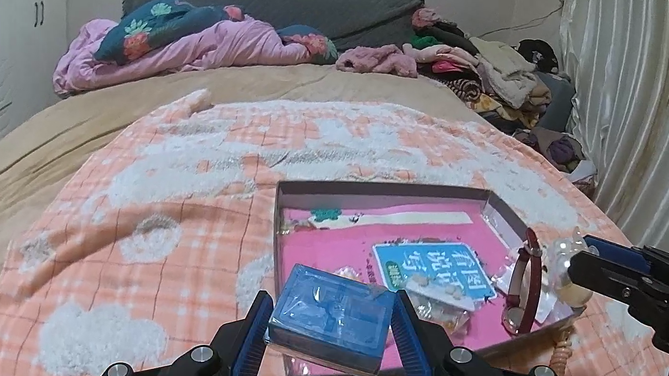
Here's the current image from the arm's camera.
Is the blue case at (x=331, y=321) closer to the camera or farther from it than the box at (x=352, y=217)? closer
I need to know whether the blue case at (x=331, y=321) is narrow enough for fingers that open to 20 mm. Is it? Return a boolean. False
If the robot picked up the blue case at (x=331, y=321), which way would it have to carry it in the image to reach the box at (x=352, y=217), down or up? up
